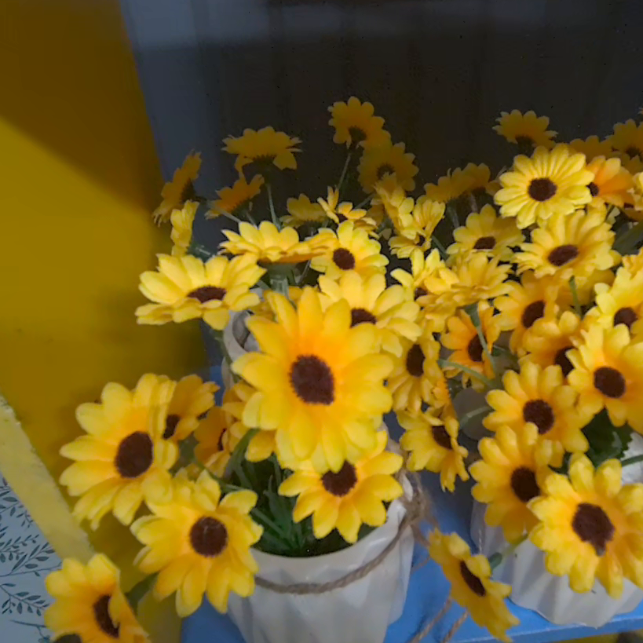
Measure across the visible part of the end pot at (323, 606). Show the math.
Actual size ≈ 7.9 cm
Opposite edges: (244, 638), (413, 553)
Apparent size = √((413 − 244)² + (638 − 553)²) = 189 px
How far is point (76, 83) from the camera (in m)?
0.186
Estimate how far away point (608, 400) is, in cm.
17.7
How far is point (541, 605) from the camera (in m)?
0.246
